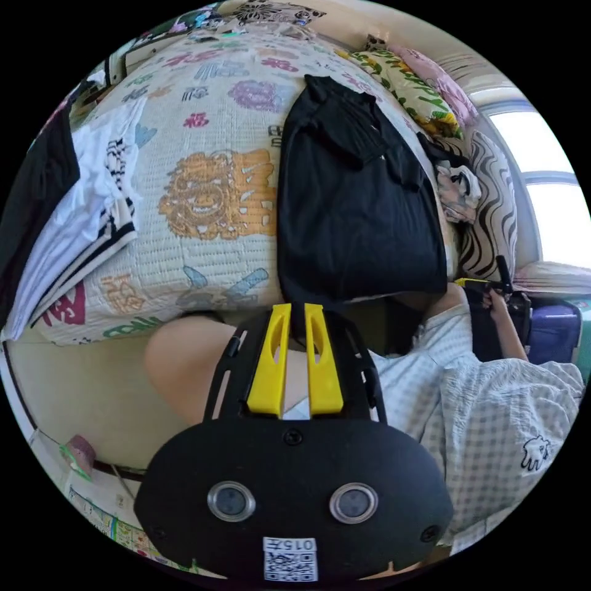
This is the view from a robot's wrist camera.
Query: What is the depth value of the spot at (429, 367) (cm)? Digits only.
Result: 30.3
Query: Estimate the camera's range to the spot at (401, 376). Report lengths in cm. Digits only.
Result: 29.0
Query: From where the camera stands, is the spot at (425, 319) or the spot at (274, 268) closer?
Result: spot at (274, 268)
